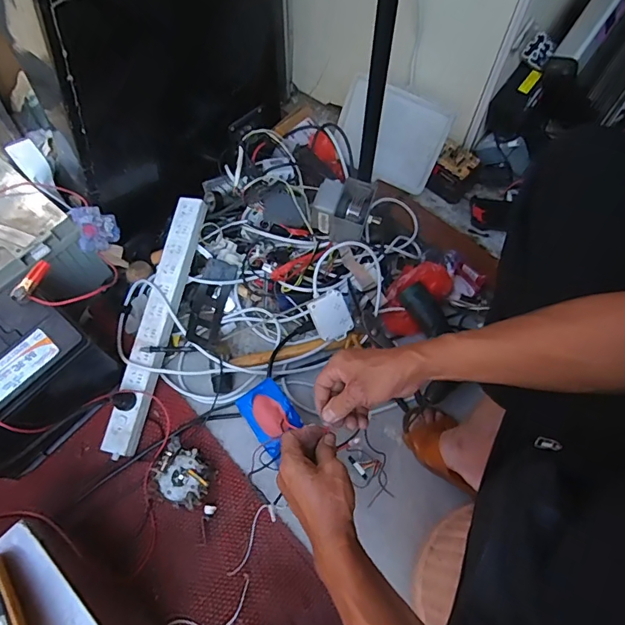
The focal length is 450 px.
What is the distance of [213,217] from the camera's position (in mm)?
938

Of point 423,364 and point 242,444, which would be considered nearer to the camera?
point 423,364

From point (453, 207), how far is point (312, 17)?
521 millimetres

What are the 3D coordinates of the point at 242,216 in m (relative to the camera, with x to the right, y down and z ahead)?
(-0.140, -0.190, 0.905)

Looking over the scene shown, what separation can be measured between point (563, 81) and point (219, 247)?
74.5 centimetres

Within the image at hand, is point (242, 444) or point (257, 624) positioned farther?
point (242, 444)

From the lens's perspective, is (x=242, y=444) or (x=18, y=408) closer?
(x=18, y=408)

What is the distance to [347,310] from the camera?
0.842 meters

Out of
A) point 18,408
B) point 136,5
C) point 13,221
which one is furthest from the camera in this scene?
point 136,5

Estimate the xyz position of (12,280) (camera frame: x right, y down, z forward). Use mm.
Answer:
(-486, -52, 736)

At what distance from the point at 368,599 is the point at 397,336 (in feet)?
1.742

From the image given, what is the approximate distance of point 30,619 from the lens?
54.9cm

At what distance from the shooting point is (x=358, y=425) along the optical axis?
574 millimetres

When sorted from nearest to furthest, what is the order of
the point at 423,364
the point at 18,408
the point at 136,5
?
the point at 423,364 → the point at 18,408 → the point at 136,5

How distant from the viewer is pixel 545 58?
0.846 meters

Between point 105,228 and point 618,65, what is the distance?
102.9 centimetres

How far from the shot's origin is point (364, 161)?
2.784 ft

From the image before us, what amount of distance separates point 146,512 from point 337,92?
39.28 inches

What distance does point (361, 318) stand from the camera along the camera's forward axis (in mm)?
852

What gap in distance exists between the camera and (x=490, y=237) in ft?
3.125

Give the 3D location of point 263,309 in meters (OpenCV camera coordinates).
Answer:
(-0.097, -0.007, 0.899)

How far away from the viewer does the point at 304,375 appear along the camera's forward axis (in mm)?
853

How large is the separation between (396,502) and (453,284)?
428mm
